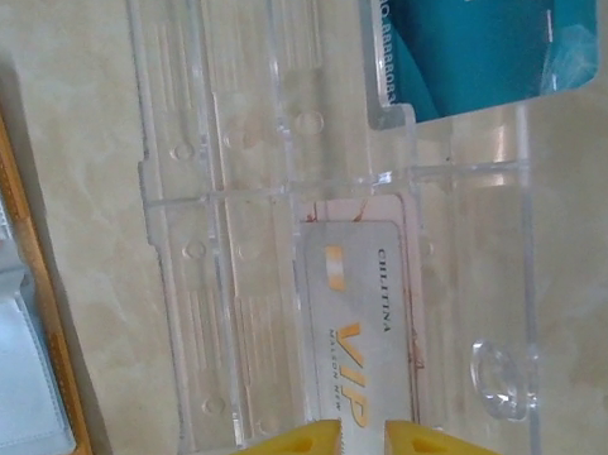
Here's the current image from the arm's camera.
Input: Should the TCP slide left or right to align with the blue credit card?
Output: right
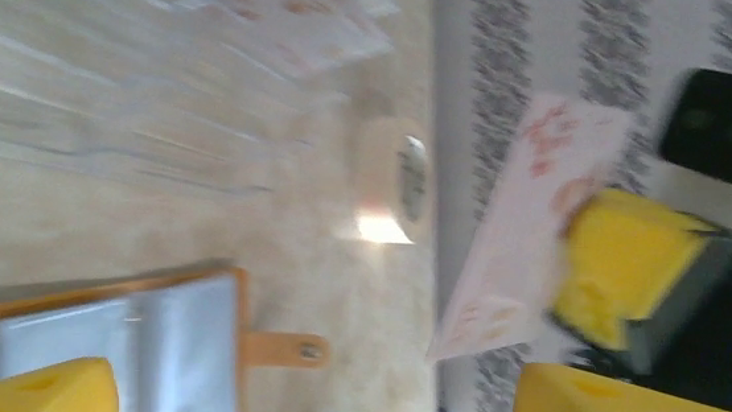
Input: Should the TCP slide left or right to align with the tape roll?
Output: right
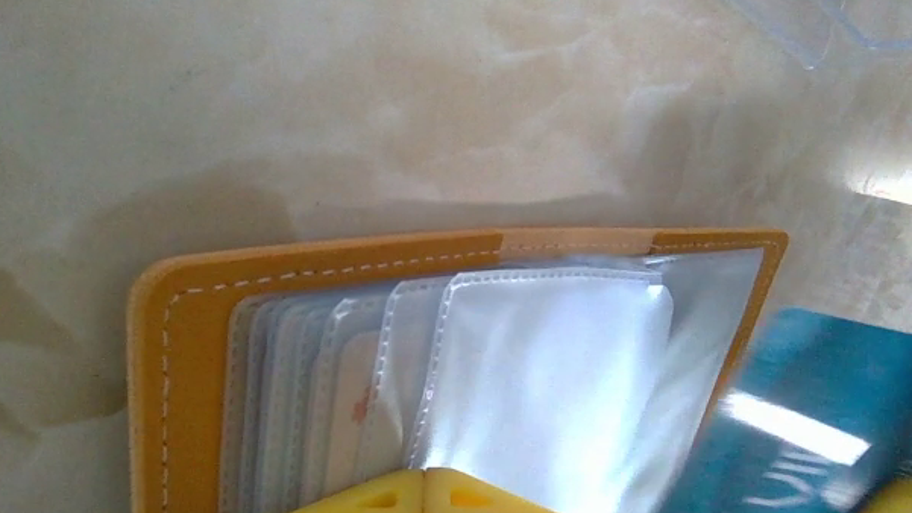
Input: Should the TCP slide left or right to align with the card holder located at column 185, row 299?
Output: left
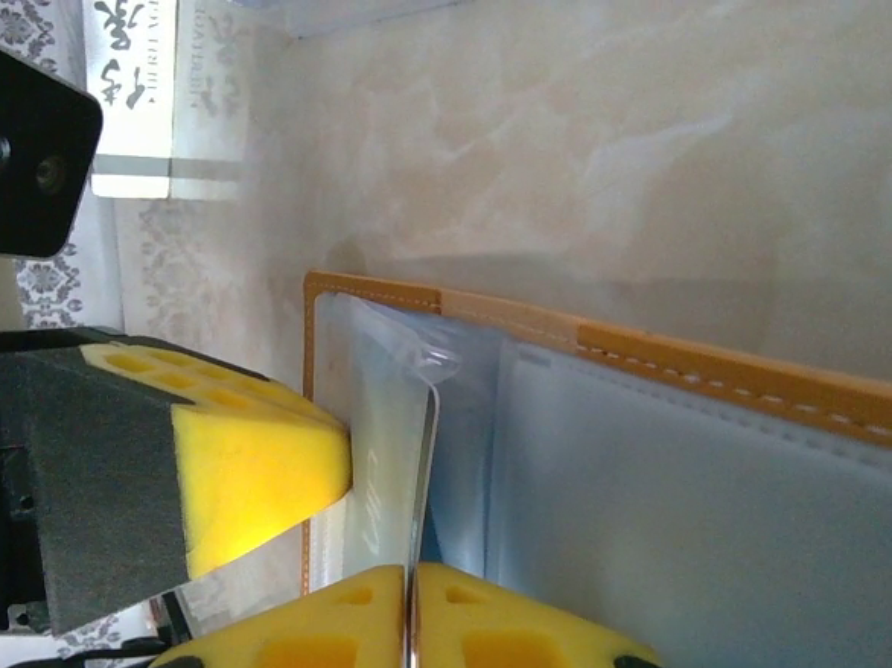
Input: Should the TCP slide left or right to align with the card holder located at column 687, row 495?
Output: right
